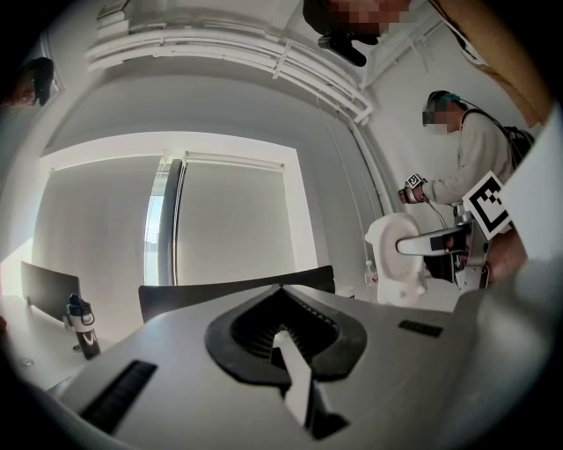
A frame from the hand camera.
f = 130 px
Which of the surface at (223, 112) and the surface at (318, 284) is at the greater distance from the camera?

the surface at (223, 112)

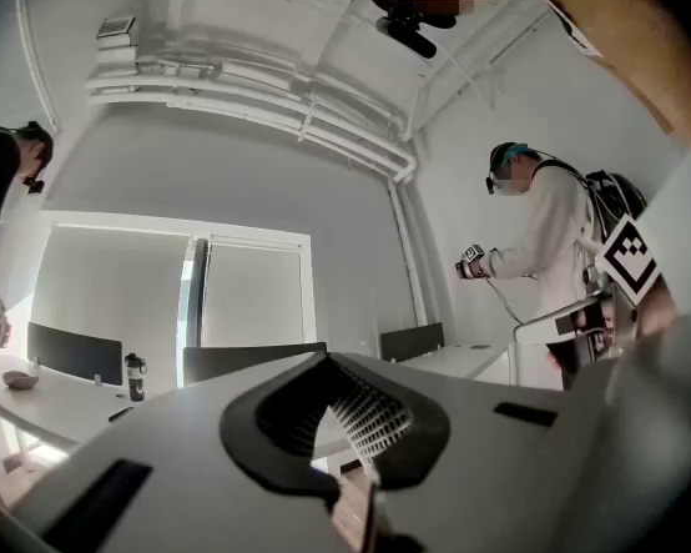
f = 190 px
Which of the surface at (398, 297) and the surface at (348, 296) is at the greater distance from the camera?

the surface at (398, 297)

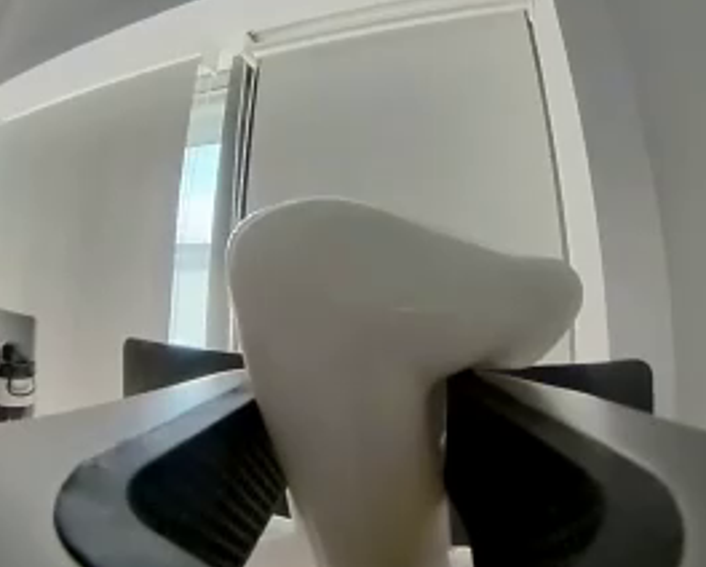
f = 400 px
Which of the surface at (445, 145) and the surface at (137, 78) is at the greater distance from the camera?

the surface at (137, 78)

